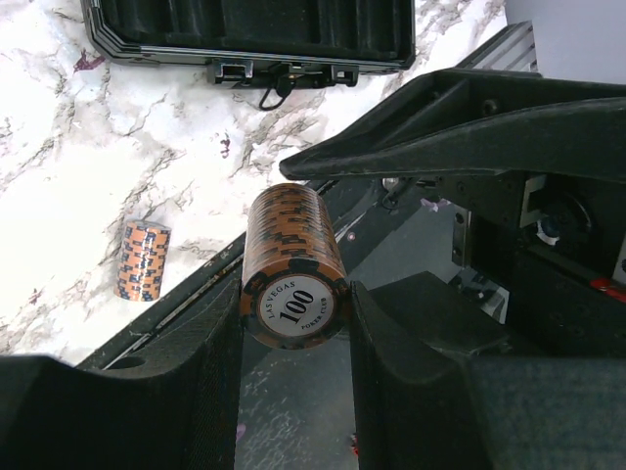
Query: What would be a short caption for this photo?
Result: Robot gripper with a roll of poker chips
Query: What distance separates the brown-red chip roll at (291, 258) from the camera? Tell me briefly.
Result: It's about 12.6cm away.
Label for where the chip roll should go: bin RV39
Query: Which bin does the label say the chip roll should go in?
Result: The chip roll should go in bin RV39.
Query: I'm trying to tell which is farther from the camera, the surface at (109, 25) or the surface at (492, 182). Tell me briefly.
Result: That would be the surface at (109, 25).
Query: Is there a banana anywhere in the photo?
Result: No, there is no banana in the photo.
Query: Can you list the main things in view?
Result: Two rolls of orange poker chips, an open black case, black gripper parts, a marble-patterned surface
